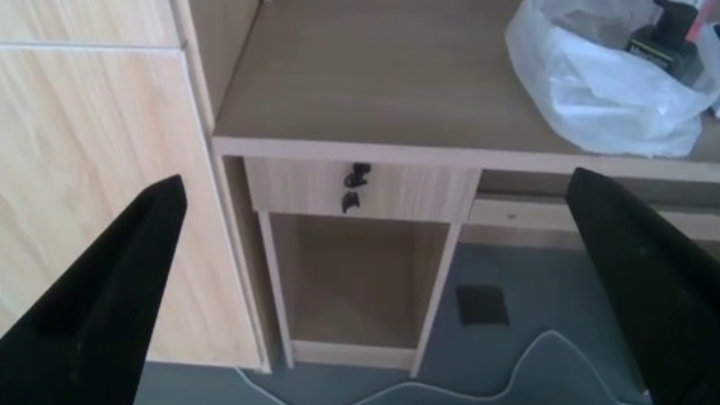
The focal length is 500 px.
<question>Looking at this photo, is the spot at column 223, row 348 or the spot at column 607, row 377 farther from where the picture was taken?</question>
<answer>The spot at column 607, row 377</answer>
<question>What is the distance between the camera and the spot at column 534, row 121?</question>
<answer>23.8 inches</answer>
<question>need distance the spot at column 374, row 283 to the spot at column 459, row 166</question>
<answer>21.5 inches</answer>
<question>Tell me how far into the scene the spot at column 459, row 166 sits, measured from the camera.</question>
<answer>23.7 inches</answer>
<question>How much more distant from the viewpoint is the spot at column 374, row 283 than the spot at column 434, row 283?</question>
<answer>10.9 inches</answer>
<question>How far off is the spot at column 380, row 345 from whoever took this picture?</question>
<answer>39.6 inches</answer>
<question>Estimate, in the real 3D scene, the distance from the spot at column 434, row 283 to the spot at column 607, row 377.</question>
<answer>22.4 inches</answer>
<question>Give me the direct distance from the spot at column 534, row 121 to the spot at column 380, row 345.</question>
<answer>22.9 inches</answer>
